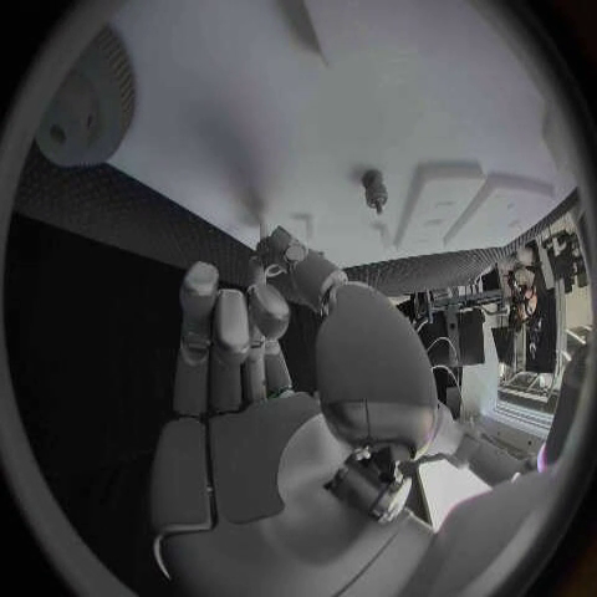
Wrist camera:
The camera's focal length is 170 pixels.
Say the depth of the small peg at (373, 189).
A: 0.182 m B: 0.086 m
B
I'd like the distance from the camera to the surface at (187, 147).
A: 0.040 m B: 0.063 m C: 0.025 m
B
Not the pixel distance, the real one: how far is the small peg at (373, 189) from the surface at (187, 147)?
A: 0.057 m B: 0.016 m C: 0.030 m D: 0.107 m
D
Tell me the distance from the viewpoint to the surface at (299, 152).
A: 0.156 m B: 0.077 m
B
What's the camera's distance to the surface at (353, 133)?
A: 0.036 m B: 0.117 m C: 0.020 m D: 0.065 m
D
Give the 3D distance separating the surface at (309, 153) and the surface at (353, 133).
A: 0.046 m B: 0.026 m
B
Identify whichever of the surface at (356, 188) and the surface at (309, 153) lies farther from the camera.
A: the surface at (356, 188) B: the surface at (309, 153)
A
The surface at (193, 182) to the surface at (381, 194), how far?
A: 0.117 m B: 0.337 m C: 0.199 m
A
